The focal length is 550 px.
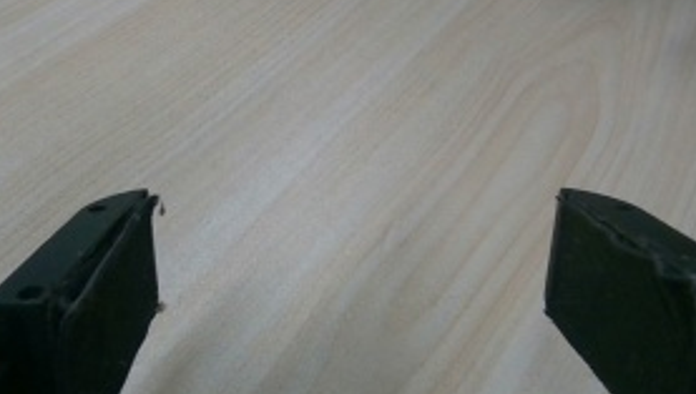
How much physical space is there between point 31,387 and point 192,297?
67 mm

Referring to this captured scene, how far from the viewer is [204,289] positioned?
0.128m

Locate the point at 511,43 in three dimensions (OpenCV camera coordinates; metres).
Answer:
(0.058, -0.055, 0.198)

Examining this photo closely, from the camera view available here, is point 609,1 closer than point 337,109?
No

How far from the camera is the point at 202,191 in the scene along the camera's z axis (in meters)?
0.142

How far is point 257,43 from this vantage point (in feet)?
0.572

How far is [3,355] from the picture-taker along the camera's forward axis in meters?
0.060

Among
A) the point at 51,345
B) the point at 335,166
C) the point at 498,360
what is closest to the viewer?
the point at 51,345

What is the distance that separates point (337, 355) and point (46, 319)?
0.256ft

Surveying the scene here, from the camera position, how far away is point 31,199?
5.15 inches

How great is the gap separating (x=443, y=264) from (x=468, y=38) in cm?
9.1

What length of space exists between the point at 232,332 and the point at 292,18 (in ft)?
0.362

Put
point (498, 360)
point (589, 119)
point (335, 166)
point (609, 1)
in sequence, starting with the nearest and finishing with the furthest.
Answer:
point (498, 360)
point (335, 166)
point (589, 119)
point (609, 1)

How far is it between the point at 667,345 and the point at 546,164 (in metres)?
0.105

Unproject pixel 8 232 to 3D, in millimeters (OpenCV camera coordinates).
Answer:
(-82, 9, 125)

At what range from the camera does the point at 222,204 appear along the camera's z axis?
0.463 ft

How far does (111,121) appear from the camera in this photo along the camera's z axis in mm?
148

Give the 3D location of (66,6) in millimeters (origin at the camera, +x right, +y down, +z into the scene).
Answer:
(-91, -62, 168)

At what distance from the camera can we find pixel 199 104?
15.7cm

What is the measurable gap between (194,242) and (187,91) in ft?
0.165

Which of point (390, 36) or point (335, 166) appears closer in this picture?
point (335, 166)

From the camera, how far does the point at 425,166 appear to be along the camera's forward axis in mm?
161

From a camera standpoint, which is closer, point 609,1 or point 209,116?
point 209,116
